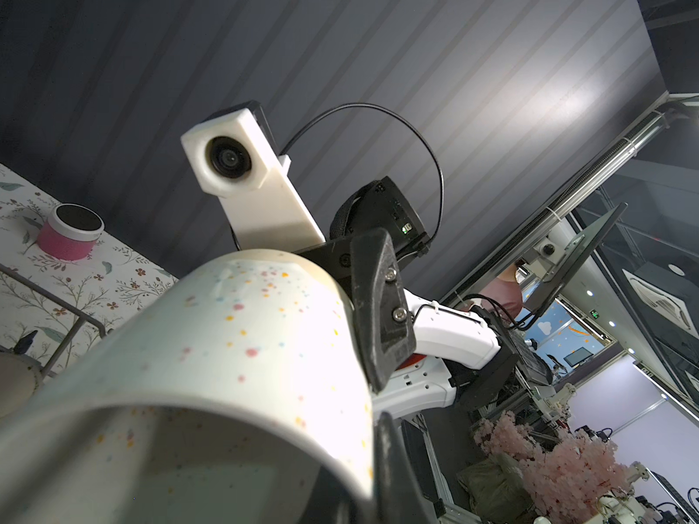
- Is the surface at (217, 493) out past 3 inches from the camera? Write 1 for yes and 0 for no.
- 1
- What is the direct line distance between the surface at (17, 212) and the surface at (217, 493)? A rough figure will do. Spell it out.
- twenty-four inches
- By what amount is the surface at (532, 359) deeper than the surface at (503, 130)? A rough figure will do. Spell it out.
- six inches
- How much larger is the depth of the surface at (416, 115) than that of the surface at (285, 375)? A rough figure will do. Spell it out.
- nineteen inches
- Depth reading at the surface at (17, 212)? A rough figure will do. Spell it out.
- nineteen inches
